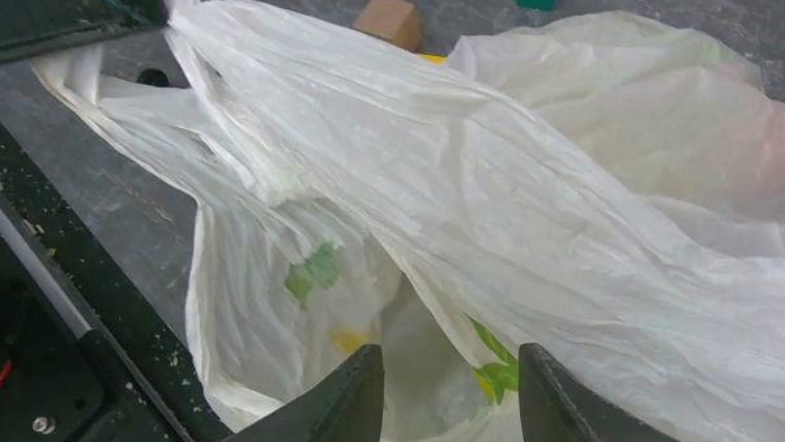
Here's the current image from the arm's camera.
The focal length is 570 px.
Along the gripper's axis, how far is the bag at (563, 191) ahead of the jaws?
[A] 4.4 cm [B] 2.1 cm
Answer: A
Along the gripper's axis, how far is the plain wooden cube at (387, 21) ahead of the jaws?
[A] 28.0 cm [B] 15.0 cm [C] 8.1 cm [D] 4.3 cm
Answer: A
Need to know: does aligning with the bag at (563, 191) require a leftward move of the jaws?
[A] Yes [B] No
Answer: B
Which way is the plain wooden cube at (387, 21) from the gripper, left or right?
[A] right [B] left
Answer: B
